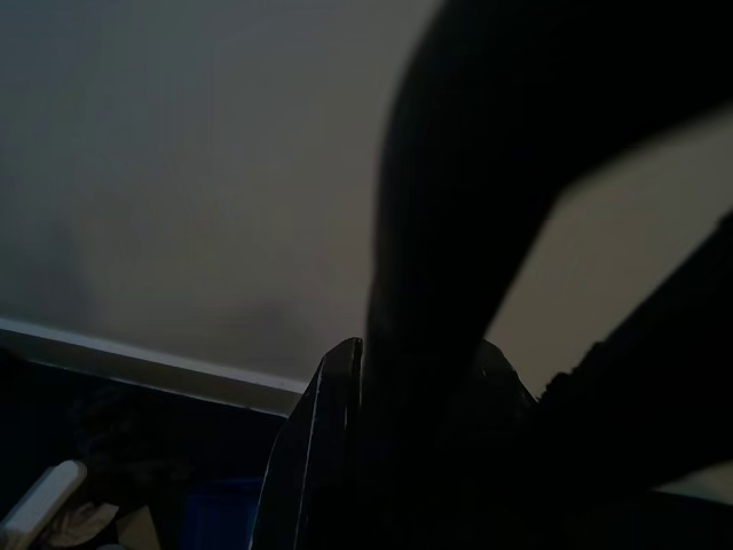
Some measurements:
**Which of the two, pixel (205, 29) or pixel (339, 441), is further from the camera?**
Pixel (205, 29).

**Please tell me the depth of pixel (357, 23) as seen from the camera.**
28.6 cm.

**Give me the range from the camera to pixel (284, 210).**
42.7 cm.

**I'm checking: pixel (281, 207) further than 30 cm from the camera?**
Yes.

**what depth is pixel (88, 350) at**
65.9 cm.

**What depth would a depth sensor at the camera report for pixel (261, 376)?**
68.6 cm.

**Can you estimate how far pixel (284, 210) is from pixel (205, 29)?**
16.3 cm.

